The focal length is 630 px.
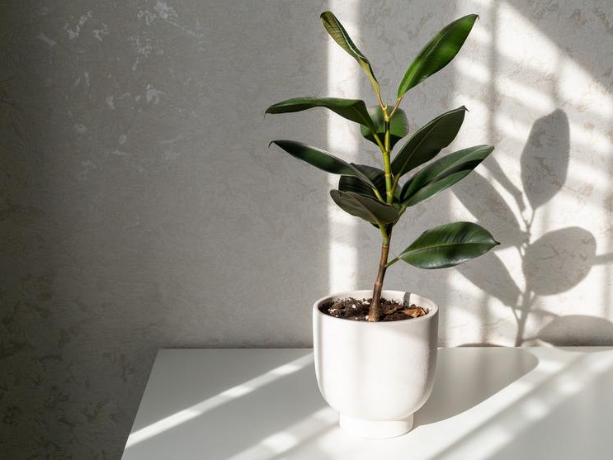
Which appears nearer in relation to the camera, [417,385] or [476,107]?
[417,385]

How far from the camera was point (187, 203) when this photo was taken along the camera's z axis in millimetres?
1214

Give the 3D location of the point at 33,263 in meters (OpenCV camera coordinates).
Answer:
(-0.53, 0.07, 1.21)

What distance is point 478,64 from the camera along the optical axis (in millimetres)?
1210

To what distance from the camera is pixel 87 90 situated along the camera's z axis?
1166 millimetres

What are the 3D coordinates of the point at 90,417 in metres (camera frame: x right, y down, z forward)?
(-0.43, 0.38, 1.26)

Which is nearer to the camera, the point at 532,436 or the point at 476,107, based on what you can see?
the point at 532,436

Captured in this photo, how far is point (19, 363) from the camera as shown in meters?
1.23

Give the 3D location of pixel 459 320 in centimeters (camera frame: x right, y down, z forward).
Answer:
(31, 19, 129)

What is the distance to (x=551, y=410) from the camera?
983 millimetres

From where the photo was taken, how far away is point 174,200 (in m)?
1.21

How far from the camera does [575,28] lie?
1.21 meters

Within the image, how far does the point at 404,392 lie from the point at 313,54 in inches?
25.3

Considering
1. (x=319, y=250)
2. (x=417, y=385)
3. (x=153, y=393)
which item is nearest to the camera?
(x=417, y=385)

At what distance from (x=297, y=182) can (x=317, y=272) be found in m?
0.19

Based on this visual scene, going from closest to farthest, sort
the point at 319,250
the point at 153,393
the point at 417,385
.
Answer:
the point at 417,385 < the point at 153,393 < the point at 319,250

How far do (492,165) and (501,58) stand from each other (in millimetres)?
206

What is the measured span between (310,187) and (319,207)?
44 millimetres

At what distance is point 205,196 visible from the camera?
121 centimetres

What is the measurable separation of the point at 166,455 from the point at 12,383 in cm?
53

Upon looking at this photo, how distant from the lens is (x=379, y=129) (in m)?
0.96

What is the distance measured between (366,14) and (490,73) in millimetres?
265
